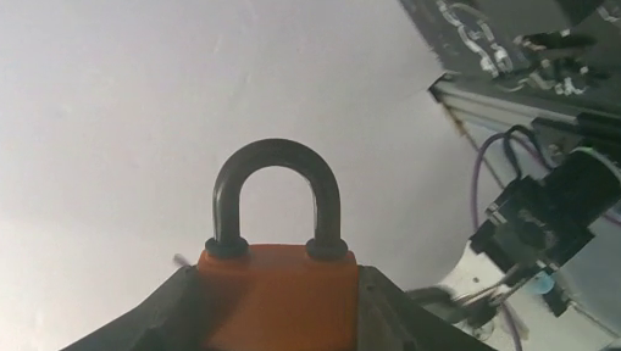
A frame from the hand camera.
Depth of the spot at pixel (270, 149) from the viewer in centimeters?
13.6 cm

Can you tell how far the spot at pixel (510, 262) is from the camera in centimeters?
50.1 cm

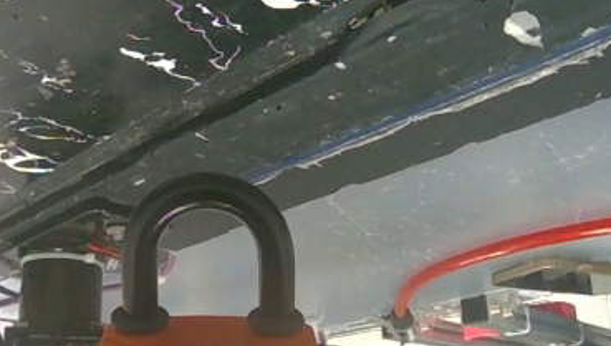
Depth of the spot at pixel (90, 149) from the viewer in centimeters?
39.3 cm

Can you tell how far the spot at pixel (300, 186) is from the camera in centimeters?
45.6 cm

